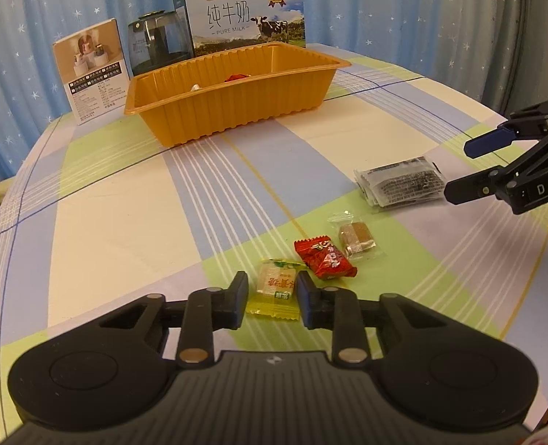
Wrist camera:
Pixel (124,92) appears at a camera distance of 431 millimeters.
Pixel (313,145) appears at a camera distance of 282 millimeters.
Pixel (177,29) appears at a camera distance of 416 millimeters.
